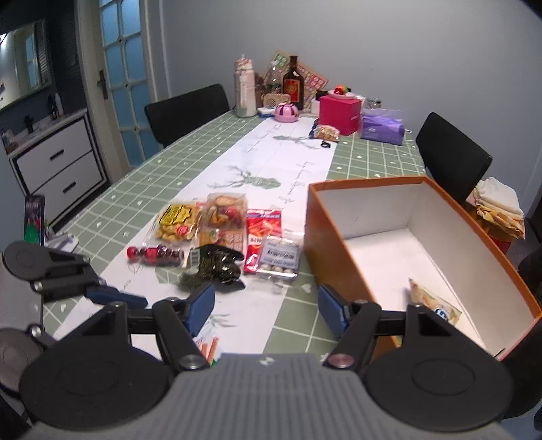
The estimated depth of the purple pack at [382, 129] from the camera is 72.7 centimeters.
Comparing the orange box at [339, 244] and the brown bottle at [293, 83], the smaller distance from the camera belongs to the orange box.
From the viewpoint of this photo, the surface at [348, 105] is 72.4 centimeters away.
